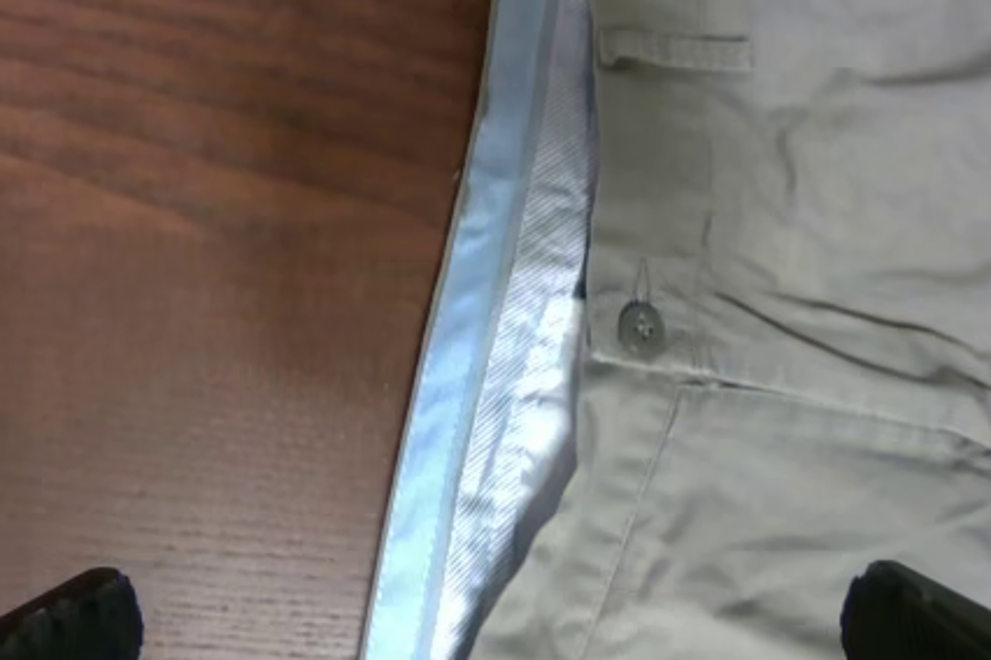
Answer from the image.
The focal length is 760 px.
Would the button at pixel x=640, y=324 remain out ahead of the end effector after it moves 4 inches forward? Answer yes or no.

Yes.

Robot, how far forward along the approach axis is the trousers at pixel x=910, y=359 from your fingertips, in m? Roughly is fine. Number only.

0.15

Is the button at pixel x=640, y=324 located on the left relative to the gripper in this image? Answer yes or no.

No.

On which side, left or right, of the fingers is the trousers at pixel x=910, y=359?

right

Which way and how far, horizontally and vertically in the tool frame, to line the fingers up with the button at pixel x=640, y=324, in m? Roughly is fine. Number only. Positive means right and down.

(0.05, 0.03)

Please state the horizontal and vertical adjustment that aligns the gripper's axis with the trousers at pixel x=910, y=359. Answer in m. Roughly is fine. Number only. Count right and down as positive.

(0.14, 0.04)

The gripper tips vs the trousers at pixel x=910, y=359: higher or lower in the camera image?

Lower.

